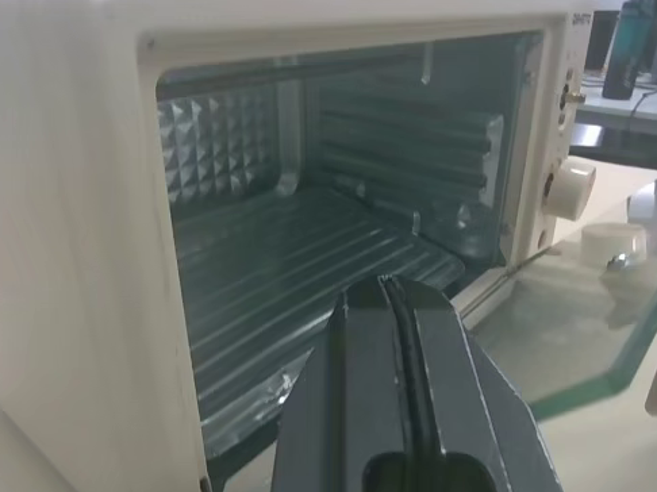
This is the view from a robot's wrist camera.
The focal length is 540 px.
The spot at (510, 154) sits 0.297 m from the camera.
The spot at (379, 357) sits 0.069 m from the camera.
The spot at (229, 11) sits 0.108 m from the camera.
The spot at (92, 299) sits 0.122 m from the camera.
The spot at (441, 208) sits 0.354 m from the camera.
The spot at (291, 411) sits 0.065 m from the camera.
